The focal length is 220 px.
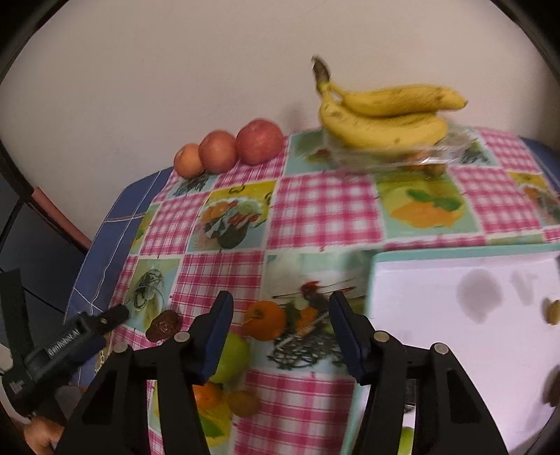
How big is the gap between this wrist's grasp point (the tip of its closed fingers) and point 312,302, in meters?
0.068

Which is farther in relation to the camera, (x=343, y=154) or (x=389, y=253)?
(x=343, y=154)

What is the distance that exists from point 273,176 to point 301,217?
103mm

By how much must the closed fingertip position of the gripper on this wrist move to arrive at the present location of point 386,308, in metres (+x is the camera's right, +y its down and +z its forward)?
(0.088, 0.020, 0.027)

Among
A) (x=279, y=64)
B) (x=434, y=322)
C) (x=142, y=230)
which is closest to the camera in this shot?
(x=434, y=322)

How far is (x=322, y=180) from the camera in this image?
26.9 centimetres

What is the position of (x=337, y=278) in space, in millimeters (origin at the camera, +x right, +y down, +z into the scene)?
(54, 35, 190)

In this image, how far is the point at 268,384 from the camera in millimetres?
157

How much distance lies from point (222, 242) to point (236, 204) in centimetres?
6.0

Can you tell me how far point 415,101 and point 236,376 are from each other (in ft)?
1.163

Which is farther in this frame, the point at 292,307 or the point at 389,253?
the point at 292,307

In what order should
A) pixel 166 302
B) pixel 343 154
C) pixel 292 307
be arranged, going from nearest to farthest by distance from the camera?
1. pixel 292 307
2. pixel 343 154
3. pixel 166 302

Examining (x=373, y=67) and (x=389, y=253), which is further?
(x=373, y=67)

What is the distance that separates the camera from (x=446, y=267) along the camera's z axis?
0.485ft

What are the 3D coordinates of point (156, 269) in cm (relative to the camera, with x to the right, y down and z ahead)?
(-18.2, 4.3, 28.1)

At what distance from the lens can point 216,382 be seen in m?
0.149

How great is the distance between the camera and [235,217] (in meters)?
0.276

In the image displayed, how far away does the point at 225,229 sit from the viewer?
0.886ft

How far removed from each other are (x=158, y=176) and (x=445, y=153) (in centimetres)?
58.6

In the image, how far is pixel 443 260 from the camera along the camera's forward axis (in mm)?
144

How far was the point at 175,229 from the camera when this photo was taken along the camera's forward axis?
1.013 feet

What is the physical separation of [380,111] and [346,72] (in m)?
0.126

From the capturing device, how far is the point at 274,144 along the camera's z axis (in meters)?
0.306

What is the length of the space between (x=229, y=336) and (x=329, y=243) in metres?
0.129

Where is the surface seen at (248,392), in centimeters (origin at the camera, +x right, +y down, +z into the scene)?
(-2.5, 12.8, 14.7)

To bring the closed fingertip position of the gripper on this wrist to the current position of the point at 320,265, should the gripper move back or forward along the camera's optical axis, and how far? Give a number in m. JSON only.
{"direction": "forward", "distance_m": 0.073}

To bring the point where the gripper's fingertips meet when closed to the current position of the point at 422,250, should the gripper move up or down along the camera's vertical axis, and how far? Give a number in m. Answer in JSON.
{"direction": "up", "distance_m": 0.028}
